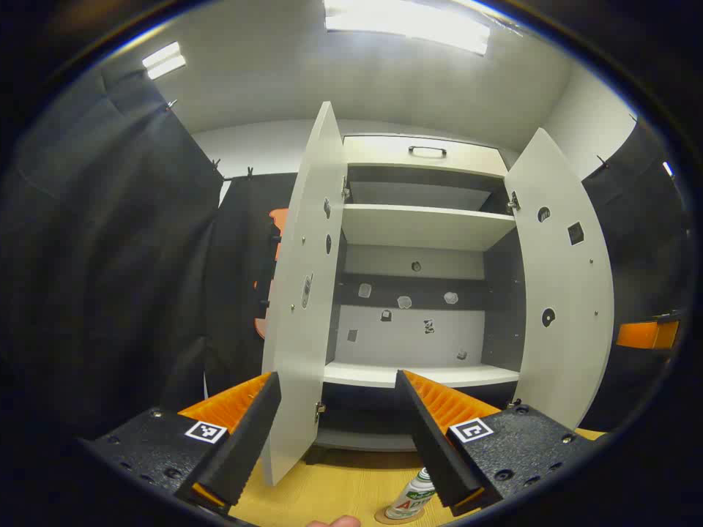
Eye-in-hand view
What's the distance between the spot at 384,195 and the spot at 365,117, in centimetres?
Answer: Best guess: 147.1 centimetres.
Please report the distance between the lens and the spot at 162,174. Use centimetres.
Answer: Roughly 56.1 centimetres from the viewpoint.
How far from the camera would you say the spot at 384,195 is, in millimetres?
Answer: It's 787 millimetres away.
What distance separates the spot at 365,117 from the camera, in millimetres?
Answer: I'd estimate 1671 millimetres.
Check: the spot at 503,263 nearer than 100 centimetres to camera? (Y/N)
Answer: Y
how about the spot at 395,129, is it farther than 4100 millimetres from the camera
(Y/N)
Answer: N
